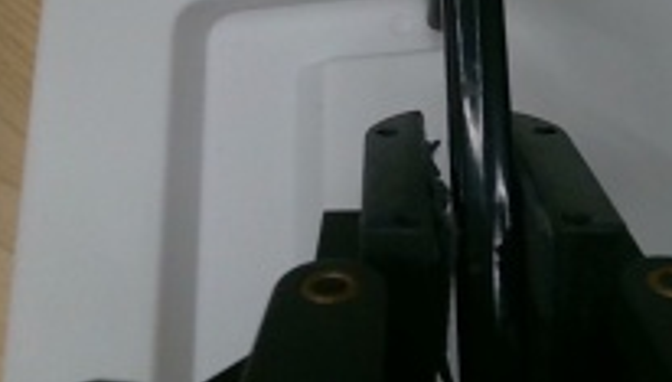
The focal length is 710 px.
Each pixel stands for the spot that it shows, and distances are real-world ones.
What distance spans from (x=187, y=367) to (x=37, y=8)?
0.113 m

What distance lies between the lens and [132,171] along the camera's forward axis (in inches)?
5.12

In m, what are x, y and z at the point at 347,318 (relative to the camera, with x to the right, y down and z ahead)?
(0.001, 0.012, 0.067)

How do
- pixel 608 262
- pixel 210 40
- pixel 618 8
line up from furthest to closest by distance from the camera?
pixel 210 40, pixel 618 8, pixel 608 262

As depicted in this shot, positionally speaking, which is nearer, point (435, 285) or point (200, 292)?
point (435, 285)

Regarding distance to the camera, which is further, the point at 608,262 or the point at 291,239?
the point at 291,239

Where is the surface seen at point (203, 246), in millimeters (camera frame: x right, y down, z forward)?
(-23, 10, 131)

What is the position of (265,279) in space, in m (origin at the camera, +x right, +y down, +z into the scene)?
(-0.012, 0.015, 0.125)

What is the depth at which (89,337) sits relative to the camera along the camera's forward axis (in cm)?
12.1

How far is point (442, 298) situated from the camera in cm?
7.6

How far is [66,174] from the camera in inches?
5.24

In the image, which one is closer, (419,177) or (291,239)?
(419,177)

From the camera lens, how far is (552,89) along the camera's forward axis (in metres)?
0.120

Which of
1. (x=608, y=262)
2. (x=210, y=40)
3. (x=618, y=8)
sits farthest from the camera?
(x=210, y=40)

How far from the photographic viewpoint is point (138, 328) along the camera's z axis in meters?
0.120

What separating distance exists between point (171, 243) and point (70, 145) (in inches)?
1.12

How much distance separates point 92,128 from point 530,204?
88 mm

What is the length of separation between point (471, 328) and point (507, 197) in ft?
0.048

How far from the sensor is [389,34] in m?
0.134

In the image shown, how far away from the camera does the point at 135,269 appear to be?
0.124 m

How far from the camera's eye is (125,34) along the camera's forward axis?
139 mm

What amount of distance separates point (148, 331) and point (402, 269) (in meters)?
0.059

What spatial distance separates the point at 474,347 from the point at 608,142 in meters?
0.055
